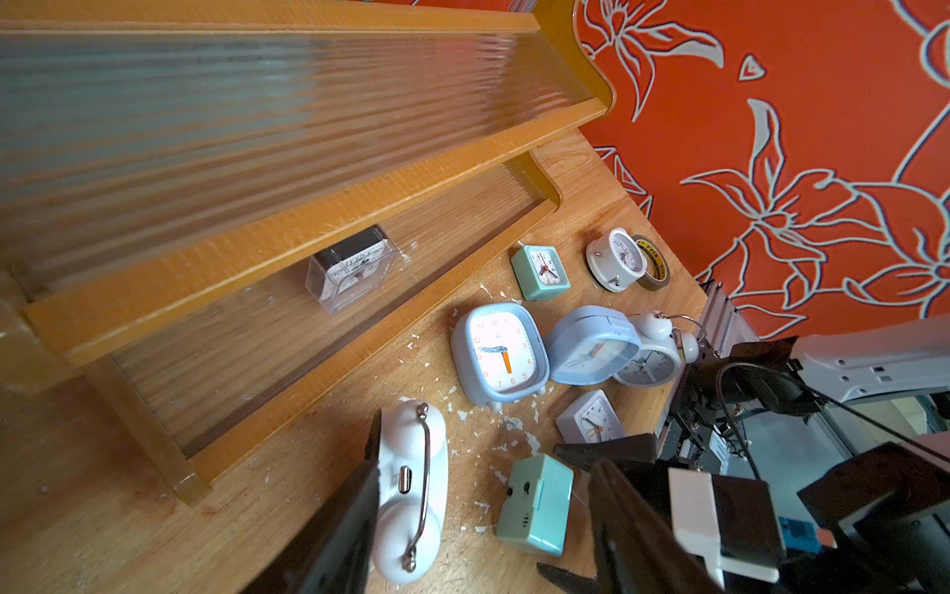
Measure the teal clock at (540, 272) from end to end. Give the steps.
Physical size ≈ 6.7 cm
Opposite edges: (531, 245), (549, 298)
Size in pixels = √((549 − 531)² + (298 − 245)²) = 56 px
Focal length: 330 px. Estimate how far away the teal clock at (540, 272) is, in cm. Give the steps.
Distance = focal length × physical size / size in pixels = 330 × 6.7 / 56 = 39.5 cm
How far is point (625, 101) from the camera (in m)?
0.735
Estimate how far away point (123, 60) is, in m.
0.142
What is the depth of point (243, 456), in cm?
20.8
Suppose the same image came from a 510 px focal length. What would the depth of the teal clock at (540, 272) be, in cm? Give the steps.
Distance = focal length × physical size / size in pixels = 510 × 6.7 / 56 = 61.0 cm
